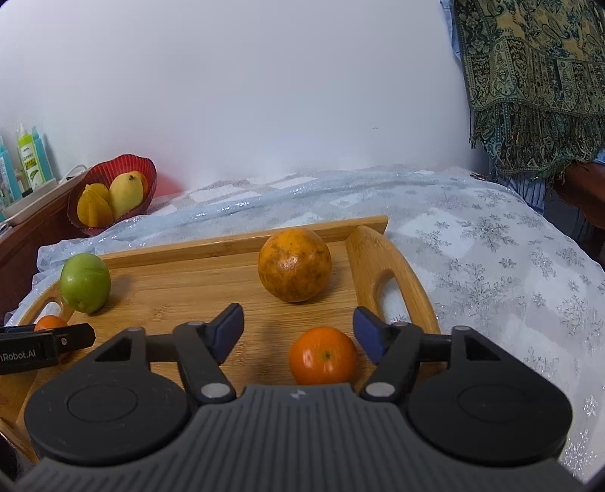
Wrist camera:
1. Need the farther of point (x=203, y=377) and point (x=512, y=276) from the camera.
point (x=512, y=276)
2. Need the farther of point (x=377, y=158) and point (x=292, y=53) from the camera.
point (x=377, y=158)
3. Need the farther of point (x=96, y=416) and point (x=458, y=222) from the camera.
point (x=458, y=222)
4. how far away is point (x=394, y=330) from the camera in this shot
96 mm
